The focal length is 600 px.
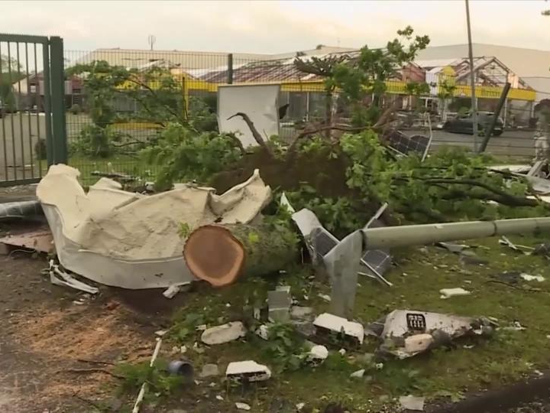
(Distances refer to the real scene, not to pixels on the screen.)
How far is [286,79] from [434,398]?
1008 centimetres

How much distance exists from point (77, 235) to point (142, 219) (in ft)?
1.67

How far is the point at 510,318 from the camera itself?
428cm

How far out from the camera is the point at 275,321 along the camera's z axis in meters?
3.73

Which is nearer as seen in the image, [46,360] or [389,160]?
[46,360]

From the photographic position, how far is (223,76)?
40.2 ft

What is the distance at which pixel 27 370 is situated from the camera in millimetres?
3317

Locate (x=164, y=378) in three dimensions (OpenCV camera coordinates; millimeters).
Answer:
(-576, 894, 3141)

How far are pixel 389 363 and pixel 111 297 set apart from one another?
2.08 m

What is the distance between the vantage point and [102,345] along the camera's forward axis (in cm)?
366

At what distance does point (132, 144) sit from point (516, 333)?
7190 mm

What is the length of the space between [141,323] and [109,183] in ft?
8.58

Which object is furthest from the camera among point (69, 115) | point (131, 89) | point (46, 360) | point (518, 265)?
point (131, 89)

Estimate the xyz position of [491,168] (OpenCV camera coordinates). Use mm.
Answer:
(3202, -559, 8971)

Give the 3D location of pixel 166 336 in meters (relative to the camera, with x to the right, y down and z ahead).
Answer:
(-0.68, 0.81, 3.78)

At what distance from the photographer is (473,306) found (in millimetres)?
4476

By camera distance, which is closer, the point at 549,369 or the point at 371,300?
the point at 549,369

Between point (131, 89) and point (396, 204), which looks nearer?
point (396, 204)

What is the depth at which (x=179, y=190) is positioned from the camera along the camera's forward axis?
493cm

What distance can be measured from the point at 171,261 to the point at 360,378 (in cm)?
174

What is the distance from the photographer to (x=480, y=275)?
527 centimetres

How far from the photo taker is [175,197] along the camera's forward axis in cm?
489

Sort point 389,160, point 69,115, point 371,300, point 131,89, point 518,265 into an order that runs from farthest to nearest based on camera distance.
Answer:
point 131,89 → point 69,115 → point 389,160 → point 518,265 → point 371,300
